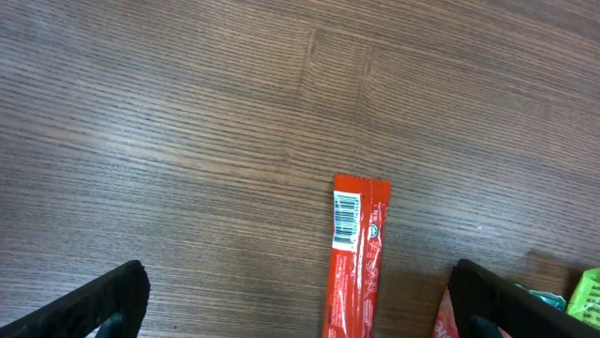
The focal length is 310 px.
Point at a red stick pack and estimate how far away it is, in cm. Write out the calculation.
Pixel: (361, 193)
Opposite edges: (331, 256), (380, 260)
Size in pixels = √((380 − 331)² + (260 − 256)²) = 49 px
Actual size ≈ 3.0 cm
Distance = focal length × actual size ÷ size in pixels = 310 × 3.0 ÷ 49 = 19.0 cm
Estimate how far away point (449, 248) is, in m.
0.191
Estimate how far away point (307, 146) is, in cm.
17.6
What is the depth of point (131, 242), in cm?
16.0
